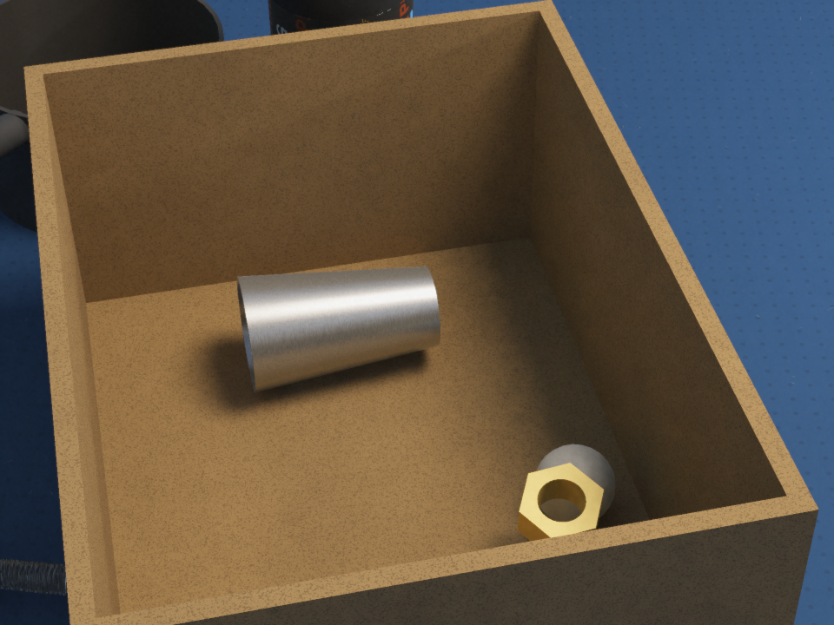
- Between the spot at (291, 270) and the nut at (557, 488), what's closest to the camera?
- The nut at (557, 488).
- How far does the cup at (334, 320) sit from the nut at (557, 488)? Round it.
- 0.17 meters.
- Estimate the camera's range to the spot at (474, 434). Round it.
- 0.96 meters.
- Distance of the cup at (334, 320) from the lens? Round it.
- 0.95 meters.
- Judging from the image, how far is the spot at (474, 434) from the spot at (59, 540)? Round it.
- 0.23 meters.
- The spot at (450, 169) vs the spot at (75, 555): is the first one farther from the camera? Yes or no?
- Yes.
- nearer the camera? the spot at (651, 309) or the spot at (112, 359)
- The spot at (651, 309).
